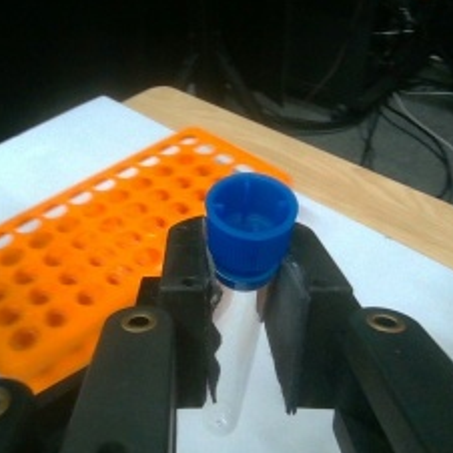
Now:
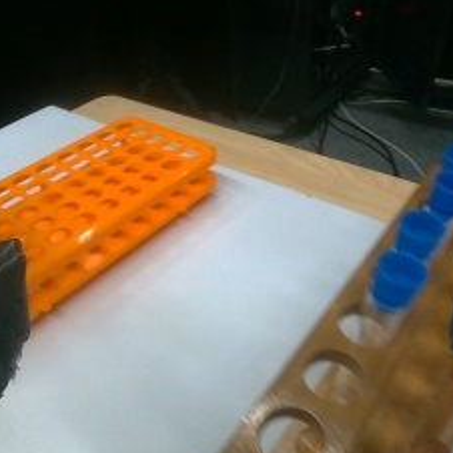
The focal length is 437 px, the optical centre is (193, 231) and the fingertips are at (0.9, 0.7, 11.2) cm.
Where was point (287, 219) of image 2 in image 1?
[366, 267]
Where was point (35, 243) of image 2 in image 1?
[93, 282]
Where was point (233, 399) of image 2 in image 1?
out of view
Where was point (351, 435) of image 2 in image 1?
out of view
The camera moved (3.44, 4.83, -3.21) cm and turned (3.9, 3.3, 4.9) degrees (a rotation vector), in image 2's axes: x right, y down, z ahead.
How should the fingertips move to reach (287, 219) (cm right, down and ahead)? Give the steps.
Same point in image 1: (366, 267)
Lens distortion: small
With the camera's turn undone = (366, 267) rotated by (-3.9, -3.3, -4.9) degrees = (342, 282)
Parallax in y = 282 - 219 = 63 px
Pixels from centre = 282 - 231 = 51 px
Depth = (focal length * move down - pixels from centre * move ahead) / parallax = (437 * 4.83 - 51 * (-3.21)) / 63 = (2110.71 - (-163.71)) / 63 = 2274.42 / 63 = 36.1 cm
Right of the camera = (x - centre x) * depth / focal length = (287 - 193) * 36.1 / 437 = 7.8 cm
Down from the camera = (y - centre y) * depth / focal length = (219 - 231) * 36.1 / 437 = -1.0 cm
From the fingertips = (right, down, depth) - fingertips = (7.8, -1.0, 36.1) - (0.9, 0.7, 11.2) = (6.9, -1.7, 24.9) cm
Would closing now pinch that exact spot? no
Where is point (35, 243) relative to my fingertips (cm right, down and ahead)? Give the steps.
Same point in image 1: (93, 282)
Lens distortion: small
With the camera's turn undone = (93, 282) rotated by (-3.9, -3.3, -4.9) degrees = (71, 323)
Parallax in y = 323 - 243 = 80 px
Pixels from centre = 323 - 231 = 92 px
Depth = (focal length * move down - pixels from centre * move ahead) / parallax = (437 * 4.83 - 92 * (-3.21)) / 80 = (2110.71 - (-295.32)) / 80 = 2406.03 / 80 = 30.1 cm
Right of the camera = (x - centre x) * depth / focal length = (35 - 193) * 30.1 / 437 = -10.9 cm
Down from the camera = (y - centre y) * depth / focal length = (243 - 231) * 30.1 / 437 = 0.8 cm
From the fingertips = (right, down, depth) - fingertips = (-10.9, 0.8, 30.1) - (0.9, 0.7, 11.2) = (-11.8, 0.1, 18.9) cm
Would closing now pinch that exact spot? no
